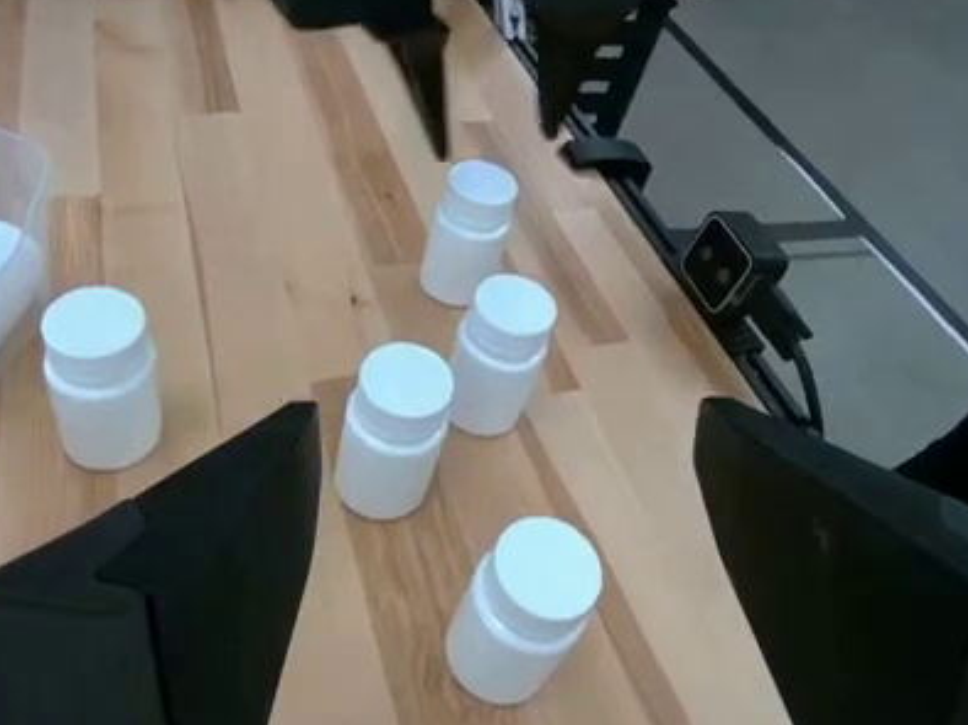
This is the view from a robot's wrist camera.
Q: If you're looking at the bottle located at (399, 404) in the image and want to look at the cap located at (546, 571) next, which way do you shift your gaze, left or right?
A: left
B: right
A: B
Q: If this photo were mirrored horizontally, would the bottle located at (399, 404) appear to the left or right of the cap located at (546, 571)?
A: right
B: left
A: A
